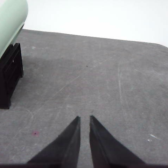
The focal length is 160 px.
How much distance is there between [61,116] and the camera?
0.928 ft

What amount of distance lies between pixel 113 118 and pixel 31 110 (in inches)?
5.97

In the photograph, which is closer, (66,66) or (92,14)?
(66,66)

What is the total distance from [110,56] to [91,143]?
46.9 centimetres

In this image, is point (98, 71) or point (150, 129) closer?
point (150, 129)

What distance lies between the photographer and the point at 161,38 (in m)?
0.71

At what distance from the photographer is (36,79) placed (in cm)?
37.4

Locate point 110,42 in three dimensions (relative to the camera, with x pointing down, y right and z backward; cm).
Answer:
(-18.1, 11.6, -68.5)

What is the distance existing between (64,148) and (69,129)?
0.02 m

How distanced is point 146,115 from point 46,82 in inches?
8.87

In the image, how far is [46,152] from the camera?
7.5 cm

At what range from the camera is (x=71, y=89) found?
1.168 feet

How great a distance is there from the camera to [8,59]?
0.26 meters

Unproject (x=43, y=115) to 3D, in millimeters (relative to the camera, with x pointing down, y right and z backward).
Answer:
(56, -71, -280)

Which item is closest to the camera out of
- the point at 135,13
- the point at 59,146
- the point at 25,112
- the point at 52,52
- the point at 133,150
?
the point at 59,146

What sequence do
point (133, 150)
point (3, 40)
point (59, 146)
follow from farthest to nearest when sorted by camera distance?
1. point (133, 150)
2. point (3, 40)
3. point (59, 146)

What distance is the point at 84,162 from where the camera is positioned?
21.8 cm

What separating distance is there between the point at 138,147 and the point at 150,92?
0.18 m

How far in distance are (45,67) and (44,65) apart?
14 mm

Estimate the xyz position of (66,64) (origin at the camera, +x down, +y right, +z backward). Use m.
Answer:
(-0.057, -0.052, -0.455)

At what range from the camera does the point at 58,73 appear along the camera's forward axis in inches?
16.06

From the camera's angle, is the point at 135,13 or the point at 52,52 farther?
the point at 135,13

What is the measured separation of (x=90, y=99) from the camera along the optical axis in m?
0.33
